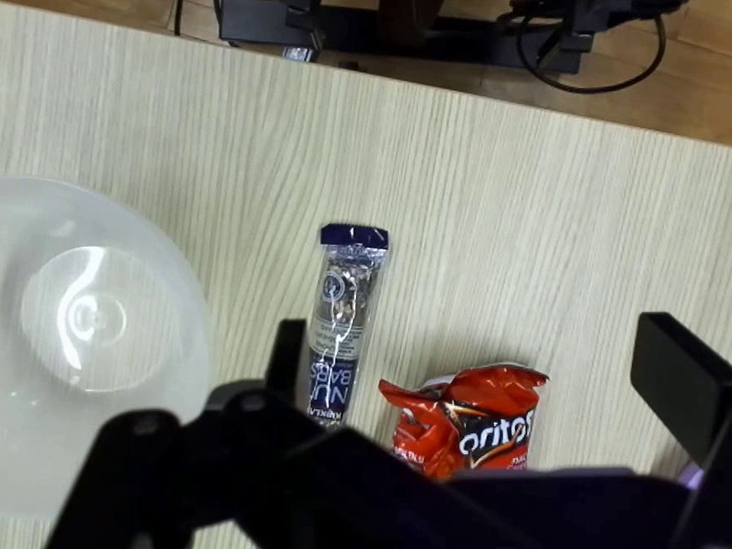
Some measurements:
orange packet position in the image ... (464, 419)
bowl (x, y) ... (33, 345)
